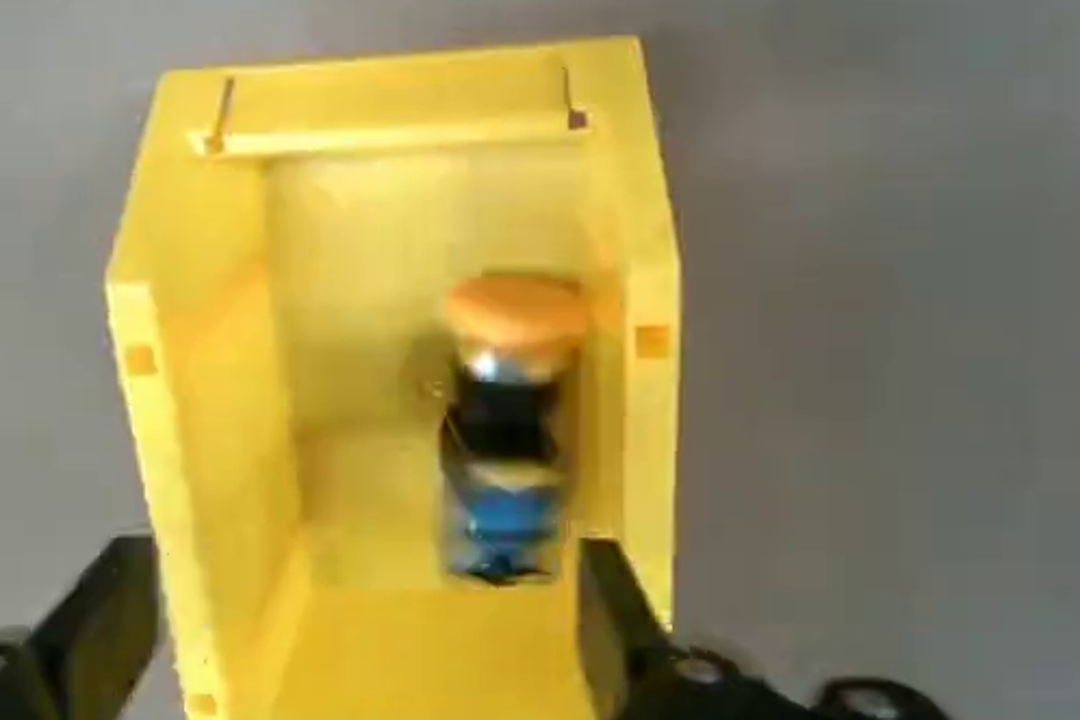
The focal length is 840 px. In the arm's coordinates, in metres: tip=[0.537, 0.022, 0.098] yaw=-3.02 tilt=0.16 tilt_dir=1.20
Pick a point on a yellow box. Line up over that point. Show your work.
Yellow box: pixel (313, 200)
Spot straight below the gripper: (417, 376)
Offset right in the image ≈ -0.029 m
Offset up in the image ≈ 0.052 m
Image right, in the arm's axes = (cos(yaw), sin(yaw)) = (cos(-3.02), sin(-3.02)) = (-0.993, -0.121)
Image up, in the arm's axes = (-sin(yaw), cos(yaw)) = (0.121, -0.993)
Move = offset right × image right + offset up × image up = -0.029 × (-0.993, -0.121) + 0.052 × (0.121, -0.993) = (0.035, -0.048) m
Goal = tip + move = (0.537, 0.022) + (0.035, -0.048) = (0.572, -0.026) m
Distance to move = √(0.035² + (-0.048)²) = 0.059 m
Lined up already (within 0.02 m)? 0.059 ≥ 0.02, so no
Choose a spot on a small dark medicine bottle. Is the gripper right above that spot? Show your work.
Small dark medicine bottle: pixel (521, 326)
Spot straight below the gripper: (417, 376)
Offset right in the image ≈ 0.029 m
Offset up in the image ≈ 0.024 m
Image right, in the arm's axes = (cos(yaw), sin(yaw)) = (cos(-3.02), sin(-3.02)) = (-0.993, -0.121)
Image up, in the arm's axes = (-sin(yaw), cos(yaw)) = (0.121, -0.993)
Move = offset right × image right + offset up × image up = 0.029 × (-0.993, -0.121) + 0.024 × (0.121, -0.993) = (-0.026, -0.027) m
Goal = tip + move = (0.537, 0.022) + (-0.026, -0.027) = (0.511, -0.005) m
Distance to move = √((-0.026)² + (-0.027)²) = 0.037 m
Lined up (within 0.02 m)? 0.037 ≥ 0.02, so no
